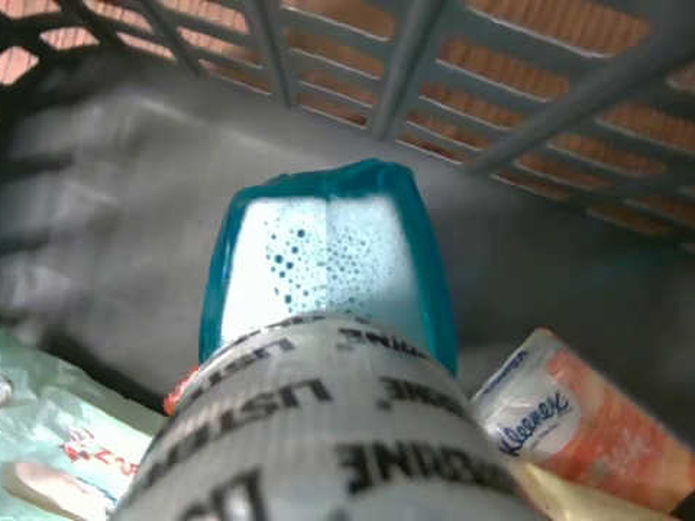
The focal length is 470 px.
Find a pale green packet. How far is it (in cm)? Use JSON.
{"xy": [5, 427], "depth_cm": 17.8}
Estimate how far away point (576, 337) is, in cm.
18.7
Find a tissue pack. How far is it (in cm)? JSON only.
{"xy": [597, 427], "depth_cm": 16.4}
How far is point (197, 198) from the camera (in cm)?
19.4
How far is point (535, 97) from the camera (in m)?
0.099
